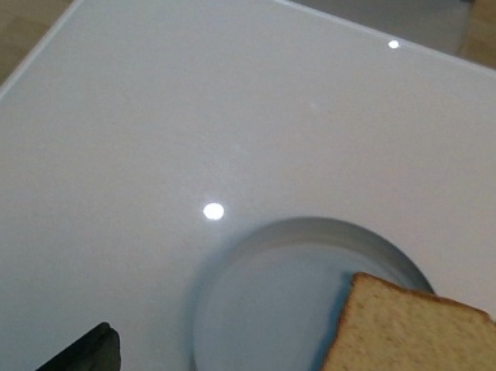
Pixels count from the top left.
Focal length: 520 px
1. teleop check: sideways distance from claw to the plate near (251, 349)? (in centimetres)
Best guess: 3.3 cm to the left.
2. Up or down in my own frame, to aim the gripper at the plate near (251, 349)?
Shift down.
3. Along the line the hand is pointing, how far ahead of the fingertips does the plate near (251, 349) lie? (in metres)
The plate near (251, 349): 0.226 m.
